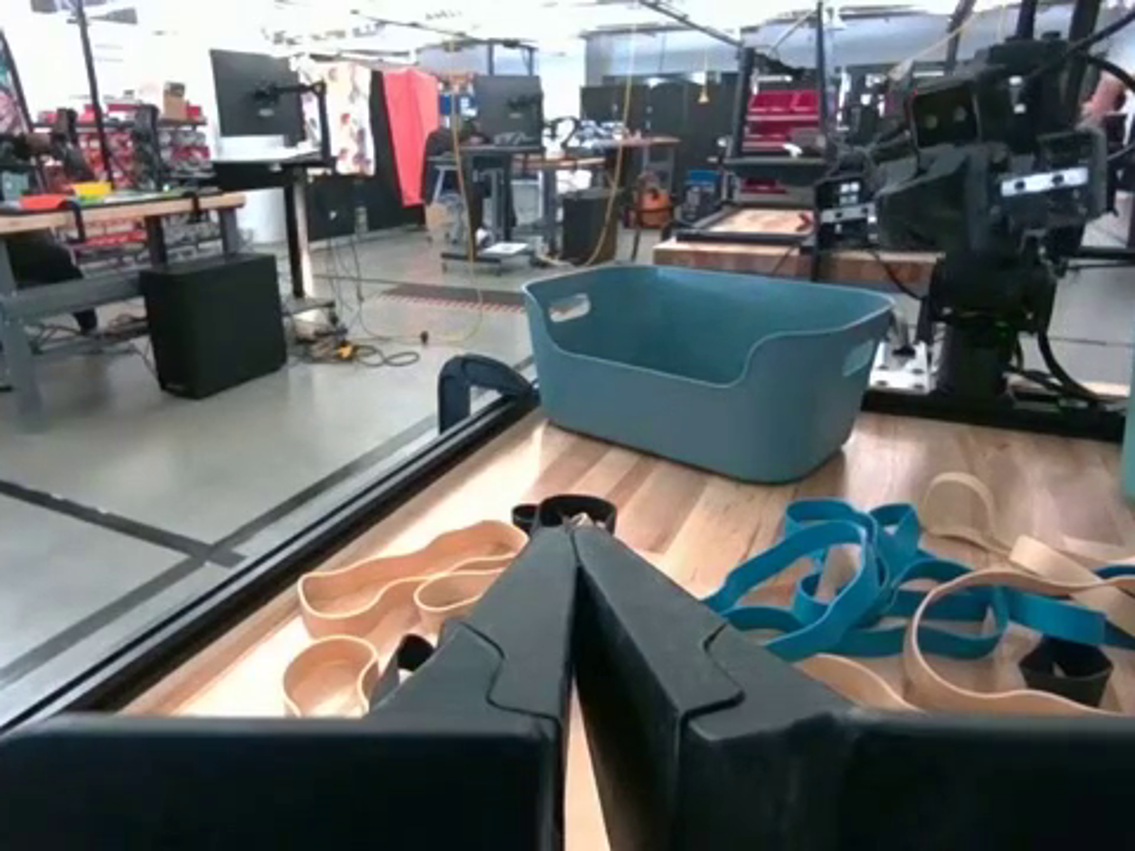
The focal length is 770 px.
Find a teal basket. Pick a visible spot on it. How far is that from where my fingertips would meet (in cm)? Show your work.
Where the fingertips would meet: pixel (577, 566), depth ~ 11.0 cm
Teal basket: pixel (698, 391), depth ~ 57.7 cm
Ahead = object depth - fingertip depth = 57.7 - 11.0 = 46.7 cm
Right of the fingertips ~ 13.5 cm
Down from the fingertips ~ -5.0 cm
Total distance = sqrt(ahead**2 + right**2 + down**2) = sqrt(46.7**2 + 13.5**2 + (-5.0)**2) = 48.9 cm
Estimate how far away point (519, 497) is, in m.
0.55
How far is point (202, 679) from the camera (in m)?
0.36
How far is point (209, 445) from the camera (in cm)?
304.3
